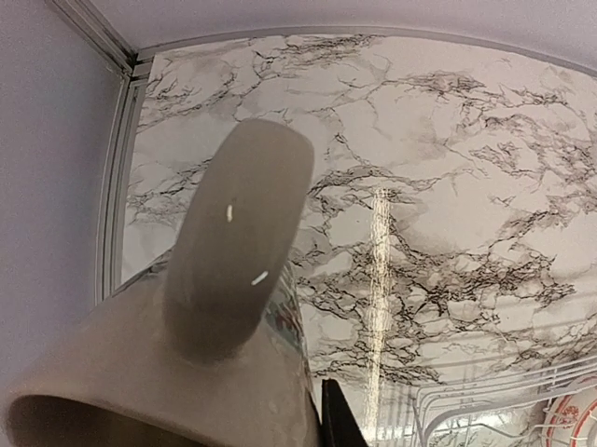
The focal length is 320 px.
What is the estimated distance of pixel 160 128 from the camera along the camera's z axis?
343 millimetres

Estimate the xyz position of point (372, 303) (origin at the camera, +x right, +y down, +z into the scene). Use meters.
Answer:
(0.067, 0.073, 0.301)

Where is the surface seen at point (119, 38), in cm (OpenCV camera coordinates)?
(-26.6, -27.5, 34.2)

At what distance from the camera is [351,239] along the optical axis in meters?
0.31

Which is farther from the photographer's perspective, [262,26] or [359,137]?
[262,26]

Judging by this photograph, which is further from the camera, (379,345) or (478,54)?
(478,54)

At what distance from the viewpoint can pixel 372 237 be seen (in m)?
0.31

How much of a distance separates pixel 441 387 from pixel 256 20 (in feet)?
1.59

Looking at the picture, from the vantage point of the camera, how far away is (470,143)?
0.31 metres

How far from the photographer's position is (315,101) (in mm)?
331

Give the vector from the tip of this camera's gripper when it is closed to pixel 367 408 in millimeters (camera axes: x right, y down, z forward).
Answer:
(65, 133, 194)

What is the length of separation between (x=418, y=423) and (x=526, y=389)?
0.455 ft

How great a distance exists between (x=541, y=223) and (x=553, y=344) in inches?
5.71

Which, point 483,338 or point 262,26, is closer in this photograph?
point 483,338

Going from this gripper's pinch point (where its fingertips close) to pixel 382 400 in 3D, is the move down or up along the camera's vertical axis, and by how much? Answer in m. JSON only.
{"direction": "down", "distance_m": 0.125}

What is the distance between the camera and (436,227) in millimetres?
304

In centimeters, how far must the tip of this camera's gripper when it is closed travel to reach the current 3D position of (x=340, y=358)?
22.0

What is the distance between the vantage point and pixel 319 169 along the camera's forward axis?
1.054 ft

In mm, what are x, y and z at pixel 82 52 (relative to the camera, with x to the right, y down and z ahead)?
(-298, -238, 304)

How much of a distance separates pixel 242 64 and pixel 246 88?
0.04m

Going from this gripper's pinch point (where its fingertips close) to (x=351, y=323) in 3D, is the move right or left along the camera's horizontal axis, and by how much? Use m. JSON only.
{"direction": "right", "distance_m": 0.045}

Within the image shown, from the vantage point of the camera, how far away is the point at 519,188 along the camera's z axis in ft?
0.99

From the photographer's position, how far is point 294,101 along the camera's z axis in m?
0.33

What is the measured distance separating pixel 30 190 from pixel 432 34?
51.7cm

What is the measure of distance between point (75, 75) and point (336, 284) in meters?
0.41
